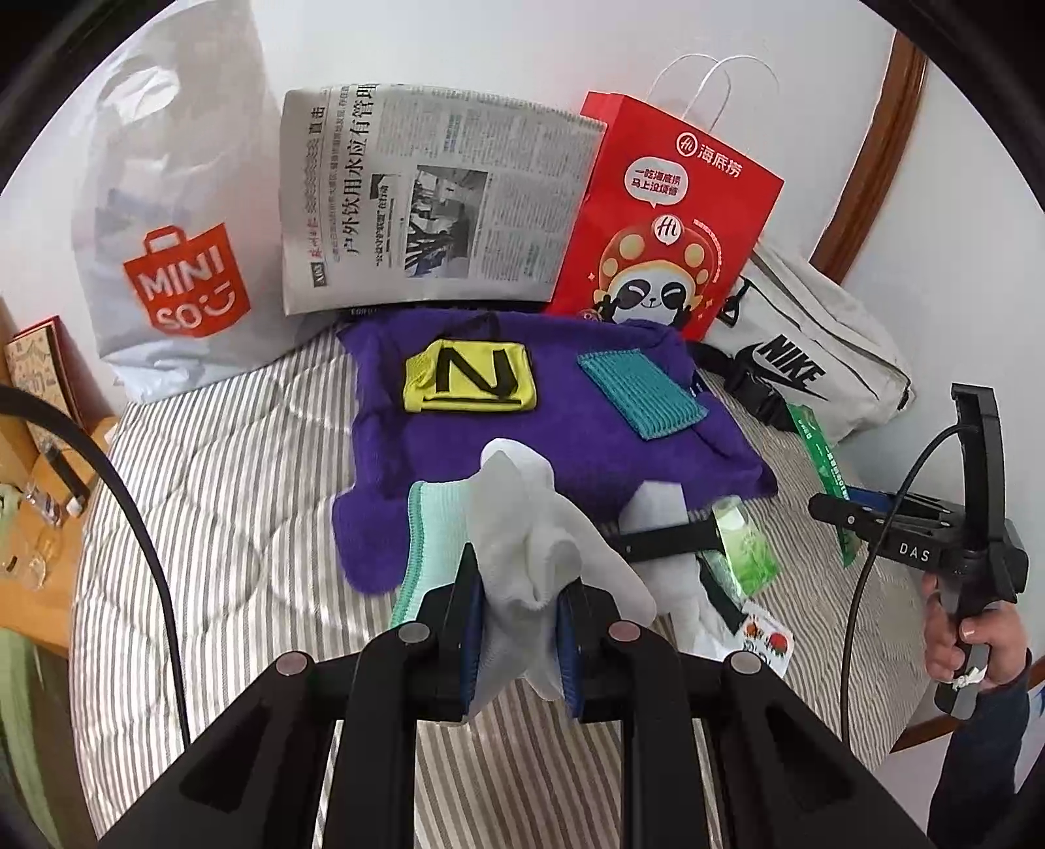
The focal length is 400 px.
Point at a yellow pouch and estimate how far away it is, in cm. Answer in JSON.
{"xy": [462, 375], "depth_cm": 32.2}
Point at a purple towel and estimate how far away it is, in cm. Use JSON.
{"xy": [600, 461], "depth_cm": 32.3}
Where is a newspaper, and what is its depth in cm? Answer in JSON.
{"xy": [411, 192], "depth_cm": 27.1}
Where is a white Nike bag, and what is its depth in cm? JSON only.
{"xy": [796, 337], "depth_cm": 40.4}
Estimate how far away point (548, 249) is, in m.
0.347
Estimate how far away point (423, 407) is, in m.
0.298
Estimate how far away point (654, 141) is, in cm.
26.9
